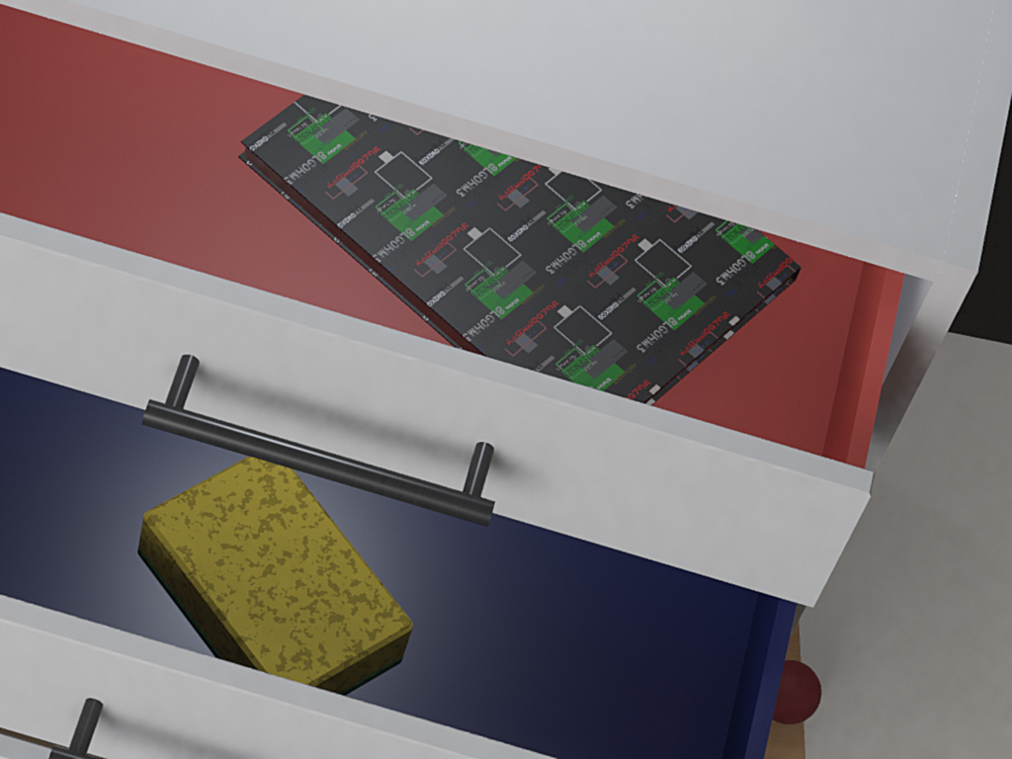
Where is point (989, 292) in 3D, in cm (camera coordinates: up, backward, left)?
(8.0, -311.5, -44.1)

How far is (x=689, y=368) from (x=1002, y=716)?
55.8 centimetres

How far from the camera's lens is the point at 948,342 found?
2112mm

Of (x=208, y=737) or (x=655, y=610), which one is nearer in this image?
(x=208, y=737)

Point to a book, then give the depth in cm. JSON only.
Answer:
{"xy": [522, 249], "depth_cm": 150.0}

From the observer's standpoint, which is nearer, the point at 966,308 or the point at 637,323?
the point at 637,323

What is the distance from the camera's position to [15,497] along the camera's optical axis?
1.531 m

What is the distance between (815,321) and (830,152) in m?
0.111

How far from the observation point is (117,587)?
1515 mm

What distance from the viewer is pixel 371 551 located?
5.079ft

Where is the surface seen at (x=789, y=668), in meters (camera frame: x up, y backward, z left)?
(-0.163, -1.924, -0.159)

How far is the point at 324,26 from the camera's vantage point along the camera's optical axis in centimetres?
142.5

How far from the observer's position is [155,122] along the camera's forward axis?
4.980ft

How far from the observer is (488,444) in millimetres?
1398

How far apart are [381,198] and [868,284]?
0.217m

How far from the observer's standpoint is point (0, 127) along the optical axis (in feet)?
4.925

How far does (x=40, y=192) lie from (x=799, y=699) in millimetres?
623

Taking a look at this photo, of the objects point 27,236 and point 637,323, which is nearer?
point 27,236
